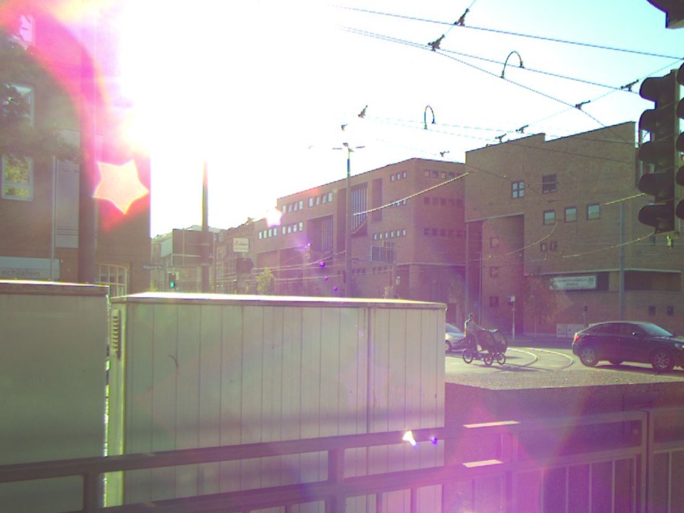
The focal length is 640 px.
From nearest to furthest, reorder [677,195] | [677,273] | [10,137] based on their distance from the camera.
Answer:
[677,195]
[10,137]
[677,273]

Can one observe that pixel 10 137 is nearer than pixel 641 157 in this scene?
No

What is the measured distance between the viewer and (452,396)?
12117mm

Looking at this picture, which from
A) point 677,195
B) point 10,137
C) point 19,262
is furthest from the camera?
point 19,262

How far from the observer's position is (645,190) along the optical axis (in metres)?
5.73

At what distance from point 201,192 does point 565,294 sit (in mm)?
45718

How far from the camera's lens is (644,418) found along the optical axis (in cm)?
954

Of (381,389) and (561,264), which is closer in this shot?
(381,389)

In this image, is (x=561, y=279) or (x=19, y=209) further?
(x=561, y=279)

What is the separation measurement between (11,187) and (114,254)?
454cm

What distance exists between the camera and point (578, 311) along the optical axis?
65.3 meters

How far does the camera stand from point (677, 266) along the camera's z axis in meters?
64.5

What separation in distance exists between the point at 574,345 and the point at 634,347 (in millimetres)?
2337

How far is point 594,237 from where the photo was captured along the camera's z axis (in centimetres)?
6460

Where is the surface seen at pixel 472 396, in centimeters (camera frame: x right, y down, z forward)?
(251, 259, 1224)

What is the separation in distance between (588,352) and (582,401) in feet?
37.5

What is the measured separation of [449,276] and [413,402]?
6062cm

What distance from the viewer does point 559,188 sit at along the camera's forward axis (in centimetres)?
6818

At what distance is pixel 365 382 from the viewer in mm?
14360

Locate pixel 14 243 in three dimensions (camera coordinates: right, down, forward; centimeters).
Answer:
(-1294, -46, 2579)

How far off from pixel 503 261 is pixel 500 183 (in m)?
8.50

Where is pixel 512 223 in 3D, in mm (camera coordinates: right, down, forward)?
(19461, -3557, 74038)

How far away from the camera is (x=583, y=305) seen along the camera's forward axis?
6488cm
